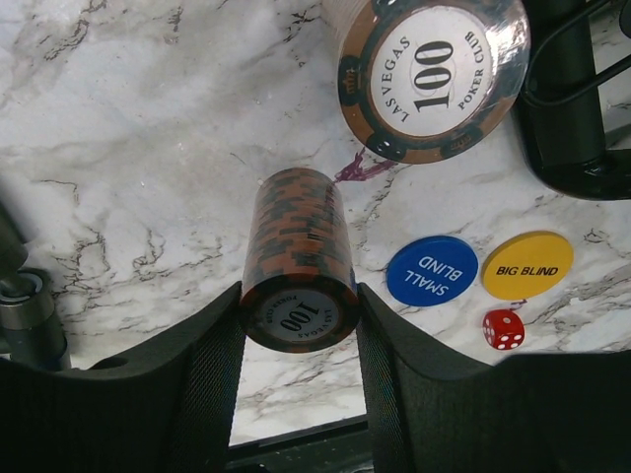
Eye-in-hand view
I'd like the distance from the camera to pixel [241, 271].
~20.1 centimeters
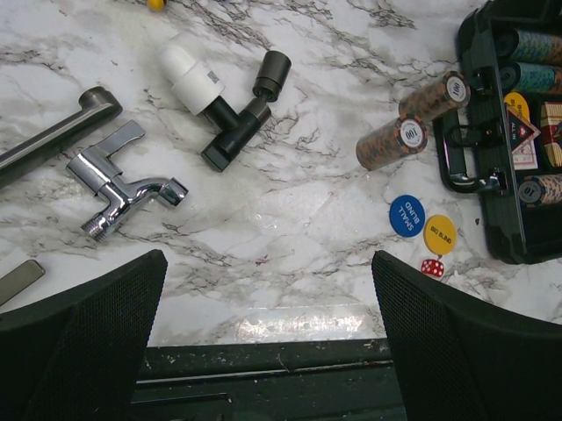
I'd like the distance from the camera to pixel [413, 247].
~39.5 centimeters
